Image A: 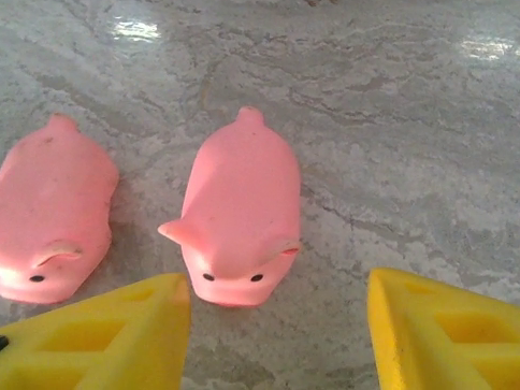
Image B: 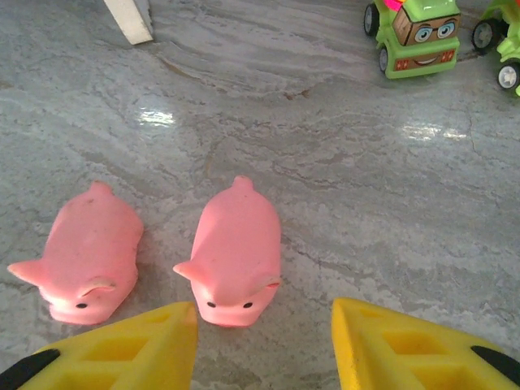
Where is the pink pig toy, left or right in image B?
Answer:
left
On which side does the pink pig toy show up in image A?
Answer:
left
